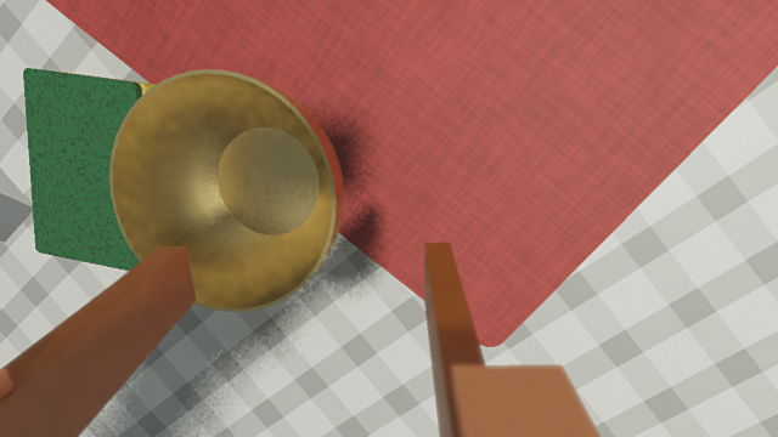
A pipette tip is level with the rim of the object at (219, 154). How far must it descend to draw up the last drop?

2 inches

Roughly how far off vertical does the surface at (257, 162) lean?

90 degrees

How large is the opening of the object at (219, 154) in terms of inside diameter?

5 inches

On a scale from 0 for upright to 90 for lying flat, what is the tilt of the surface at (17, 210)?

53 degrees

